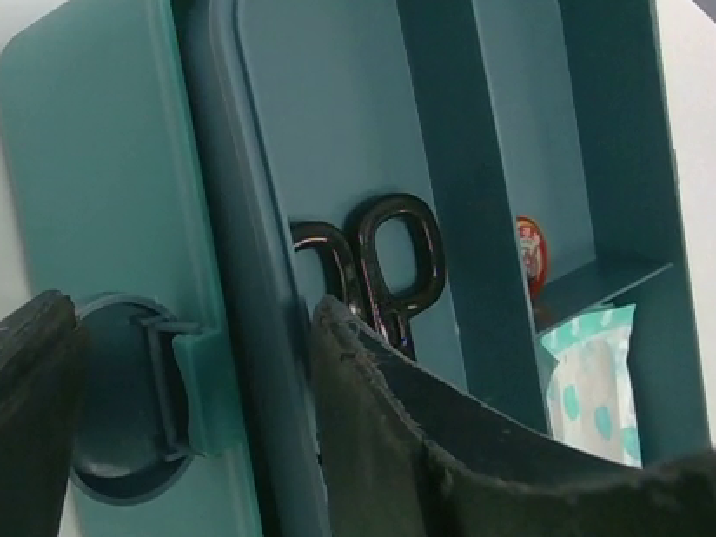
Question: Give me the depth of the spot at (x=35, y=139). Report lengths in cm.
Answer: That's 21.2 cm.

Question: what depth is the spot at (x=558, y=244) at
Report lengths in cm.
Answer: Depth: 26.3 cm.

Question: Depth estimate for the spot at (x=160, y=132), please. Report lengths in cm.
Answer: That's 14.8 cm.

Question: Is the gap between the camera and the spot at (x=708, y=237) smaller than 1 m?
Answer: Yes.

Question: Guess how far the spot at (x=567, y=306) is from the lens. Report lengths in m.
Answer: It's roughly 0.244 m from the lens.

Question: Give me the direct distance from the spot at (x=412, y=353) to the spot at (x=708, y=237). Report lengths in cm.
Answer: Around 52.0 cm, point to point.

